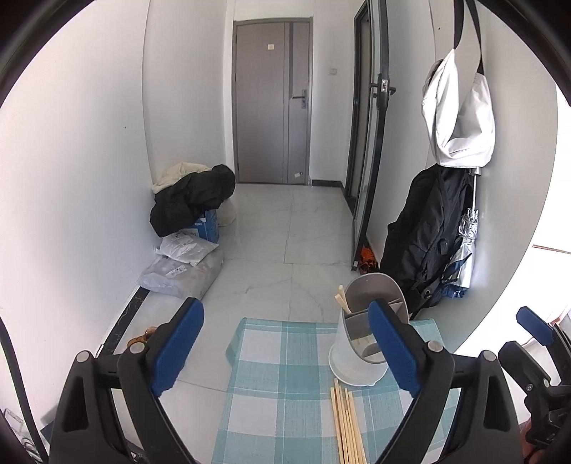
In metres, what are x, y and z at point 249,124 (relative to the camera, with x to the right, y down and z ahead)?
(-0.390, -1.317, 2.162)

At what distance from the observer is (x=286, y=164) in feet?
7.907

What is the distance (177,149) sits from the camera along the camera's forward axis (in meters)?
1.275

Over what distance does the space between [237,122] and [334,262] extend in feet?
6.177

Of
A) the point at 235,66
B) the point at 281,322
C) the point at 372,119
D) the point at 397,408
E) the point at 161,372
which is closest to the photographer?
the point at 161,372

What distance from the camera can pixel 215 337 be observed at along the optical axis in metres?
0.856

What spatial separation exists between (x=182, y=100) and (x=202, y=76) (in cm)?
44.9

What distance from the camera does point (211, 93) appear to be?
1.611 m

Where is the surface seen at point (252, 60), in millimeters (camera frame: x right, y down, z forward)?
(-350, -1952, 1732)

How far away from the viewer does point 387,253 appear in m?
0.732

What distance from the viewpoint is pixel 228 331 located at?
884mm

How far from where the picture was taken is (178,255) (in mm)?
1082

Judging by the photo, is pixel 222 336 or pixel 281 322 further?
pixel 222 336

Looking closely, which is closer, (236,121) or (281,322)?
(281,322)

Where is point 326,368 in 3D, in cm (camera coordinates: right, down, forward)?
(7.7, 23.2, 35.6)

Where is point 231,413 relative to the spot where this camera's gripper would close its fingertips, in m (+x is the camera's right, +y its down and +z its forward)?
(-0.086, 0.242, 0.141)

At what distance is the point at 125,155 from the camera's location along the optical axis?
77.2 cm

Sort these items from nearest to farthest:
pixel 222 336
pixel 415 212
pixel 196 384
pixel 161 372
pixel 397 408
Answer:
pixel 161 372, pixel 397 408, pixel 415 212, pixel 196 384, pixel 222 336

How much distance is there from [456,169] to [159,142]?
4.590ft

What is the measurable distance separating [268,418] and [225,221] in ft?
4.938

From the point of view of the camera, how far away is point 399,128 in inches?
32.93

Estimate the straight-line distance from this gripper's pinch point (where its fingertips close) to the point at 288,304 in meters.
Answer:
0.937

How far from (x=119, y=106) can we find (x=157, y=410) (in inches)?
44.89

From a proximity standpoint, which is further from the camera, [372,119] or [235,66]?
[235,66]

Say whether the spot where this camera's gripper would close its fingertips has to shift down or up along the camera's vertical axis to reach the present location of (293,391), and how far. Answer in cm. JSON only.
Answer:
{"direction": "down", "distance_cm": 21.9}

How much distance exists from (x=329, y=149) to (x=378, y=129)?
61.58 inches

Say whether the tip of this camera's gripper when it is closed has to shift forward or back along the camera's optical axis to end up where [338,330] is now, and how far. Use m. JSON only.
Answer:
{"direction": "forward", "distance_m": 0.179}
